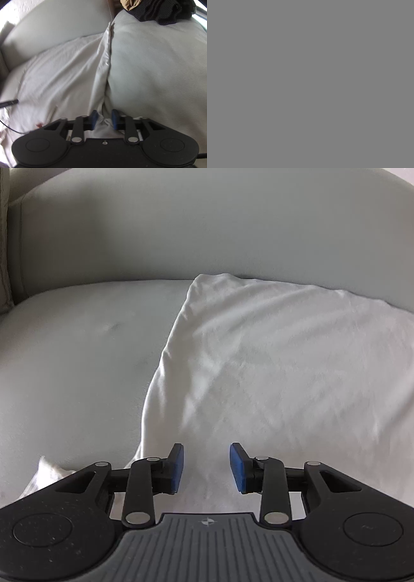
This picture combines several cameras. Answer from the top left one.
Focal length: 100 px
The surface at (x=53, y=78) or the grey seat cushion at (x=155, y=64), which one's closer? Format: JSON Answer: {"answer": "grey seat cushion at (x=155, y=64)"}
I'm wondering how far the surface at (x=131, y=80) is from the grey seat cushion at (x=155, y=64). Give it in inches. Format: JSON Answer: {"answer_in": 1.8}
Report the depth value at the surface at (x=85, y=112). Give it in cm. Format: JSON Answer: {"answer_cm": 17.5}
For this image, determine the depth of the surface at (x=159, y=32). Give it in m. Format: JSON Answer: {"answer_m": 0.139}
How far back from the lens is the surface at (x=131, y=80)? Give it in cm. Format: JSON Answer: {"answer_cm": 14.4}
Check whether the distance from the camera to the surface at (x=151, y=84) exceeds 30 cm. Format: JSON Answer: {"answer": false}
